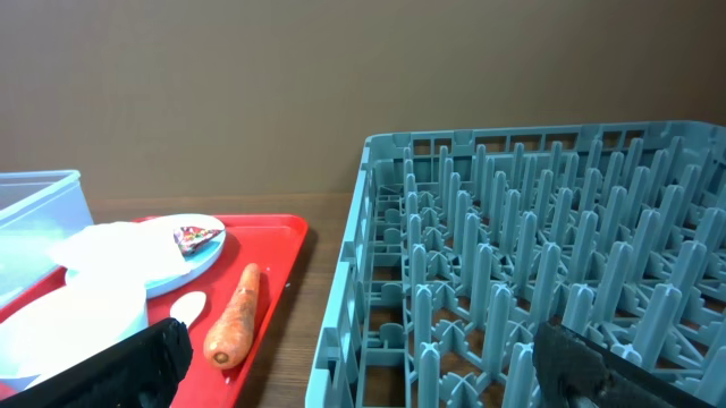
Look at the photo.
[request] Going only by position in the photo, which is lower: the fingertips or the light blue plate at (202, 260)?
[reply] the fingertips
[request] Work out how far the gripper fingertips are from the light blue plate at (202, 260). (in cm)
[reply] 39.2
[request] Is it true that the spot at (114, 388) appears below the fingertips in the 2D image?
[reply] yes
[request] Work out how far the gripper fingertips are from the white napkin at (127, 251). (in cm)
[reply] 42.7
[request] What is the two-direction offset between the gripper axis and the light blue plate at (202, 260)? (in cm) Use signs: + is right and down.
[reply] -18.9, 17.2
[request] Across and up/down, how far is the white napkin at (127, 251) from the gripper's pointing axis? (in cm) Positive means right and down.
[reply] -27.2, 15.6
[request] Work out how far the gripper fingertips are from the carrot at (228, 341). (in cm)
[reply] 24.3
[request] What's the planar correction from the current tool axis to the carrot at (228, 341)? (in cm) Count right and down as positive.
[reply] -10.7, 15.6
